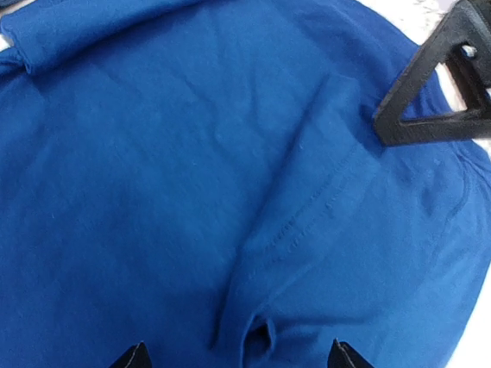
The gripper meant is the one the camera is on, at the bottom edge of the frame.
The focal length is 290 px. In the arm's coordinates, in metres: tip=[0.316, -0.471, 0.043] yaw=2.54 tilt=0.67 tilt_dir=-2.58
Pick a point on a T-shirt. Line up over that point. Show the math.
T-shirt: pixel (180, 186)
Spot straight below the gripper: (221, 342)
Offset right in the image ≈ -0.017 m
Offset up in the image ≈ 0.069 m
Image right, in the arm's axes = (cos(yaw), sin(yaw)) = (cos(2.54), sin(2.54)) = (-0.824, 0.566)
Image up, in the arm's axes = (-sin(yaw), cos(yaw)) = (-0.566, -0.824)
Move = offset right · image right + offset up · image up = -0.017 · (-0.824, 0.566) + 0.069 · (-0.566, -0.824) = (-0.025, -0.066) m
Goal = tip + move = (0.316, -0.471) + (-0.025, -0.066) = (0.291, -0.537) m
Length of the move = √((-0.025)² + (-0.066)²) = 0.071 m
Lined up before moving (within 0.02 m)? 0.071 ≥ 0.02, so no
